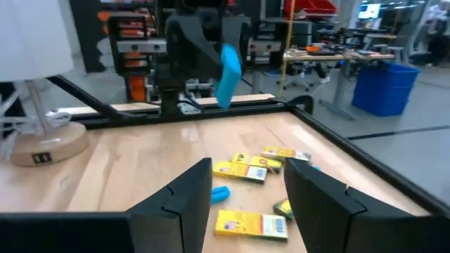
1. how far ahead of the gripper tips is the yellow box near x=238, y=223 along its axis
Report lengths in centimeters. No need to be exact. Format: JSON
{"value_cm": 15}
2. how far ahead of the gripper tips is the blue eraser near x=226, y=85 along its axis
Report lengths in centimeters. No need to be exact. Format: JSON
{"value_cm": 7}
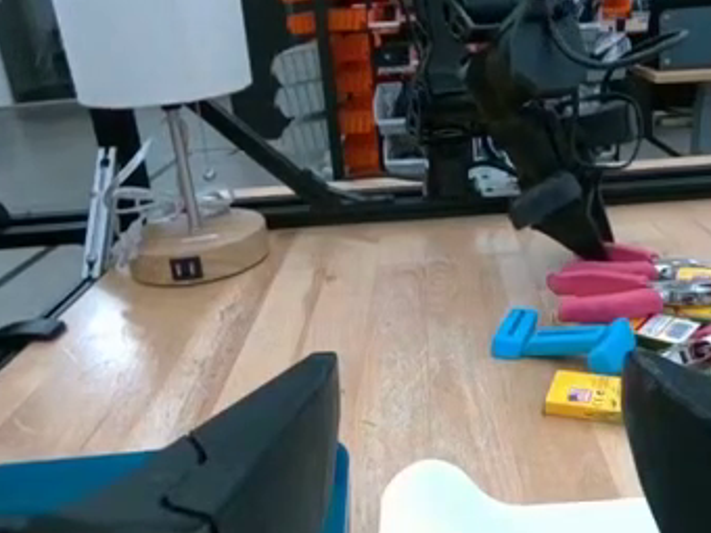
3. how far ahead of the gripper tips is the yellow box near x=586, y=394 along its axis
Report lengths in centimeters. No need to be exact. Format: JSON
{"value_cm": 25}
